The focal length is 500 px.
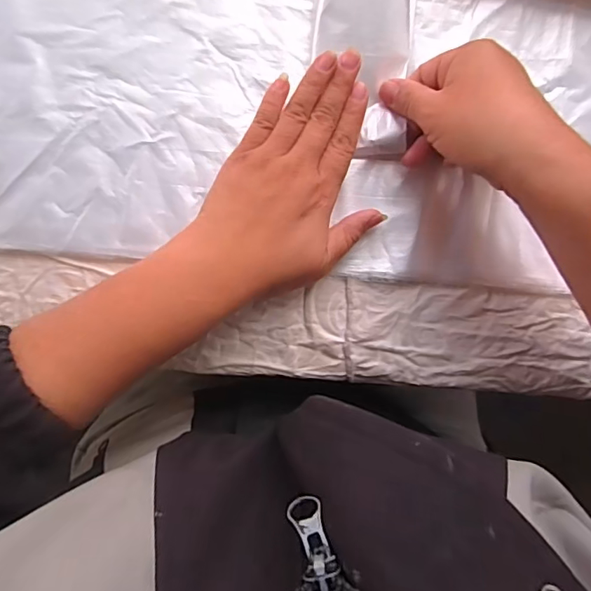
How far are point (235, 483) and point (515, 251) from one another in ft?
0.736

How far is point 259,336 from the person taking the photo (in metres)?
0.323

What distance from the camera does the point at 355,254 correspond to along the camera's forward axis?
0.315m

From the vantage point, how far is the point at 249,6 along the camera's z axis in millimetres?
295

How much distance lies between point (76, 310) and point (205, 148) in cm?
12.4

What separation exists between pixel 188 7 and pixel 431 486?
0.293m

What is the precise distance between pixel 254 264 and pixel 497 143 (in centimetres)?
13.9

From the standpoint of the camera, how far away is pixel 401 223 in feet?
1.036

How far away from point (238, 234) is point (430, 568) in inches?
7.08

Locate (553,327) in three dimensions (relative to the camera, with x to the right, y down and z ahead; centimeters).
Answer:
(16.9, 1.9, 33.2)

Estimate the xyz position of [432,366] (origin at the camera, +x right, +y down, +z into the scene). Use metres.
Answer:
(0.090, 0.044, 0.333)

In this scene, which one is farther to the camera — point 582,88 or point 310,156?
point 582,88

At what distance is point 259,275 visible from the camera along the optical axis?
27.6cm

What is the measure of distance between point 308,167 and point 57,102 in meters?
0.160

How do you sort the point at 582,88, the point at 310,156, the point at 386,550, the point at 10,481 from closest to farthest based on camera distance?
the point at 386,550
the point at 10,481
the point at 310,156
the point at 582,88

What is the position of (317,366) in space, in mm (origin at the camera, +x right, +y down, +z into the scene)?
(14, 44, 331)

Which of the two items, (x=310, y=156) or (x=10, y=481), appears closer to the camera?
(x=10, y=481)

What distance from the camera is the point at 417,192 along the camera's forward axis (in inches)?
12.44

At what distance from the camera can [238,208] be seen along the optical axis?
0.892 ft

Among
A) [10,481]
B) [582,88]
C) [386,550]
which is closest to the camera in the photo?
[386,550]

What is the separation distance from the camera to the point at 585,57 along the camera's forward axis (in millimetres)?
312

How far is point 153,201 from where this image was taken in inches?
11.92

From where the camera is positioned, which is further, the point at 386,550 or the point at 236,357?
the point at 236,357
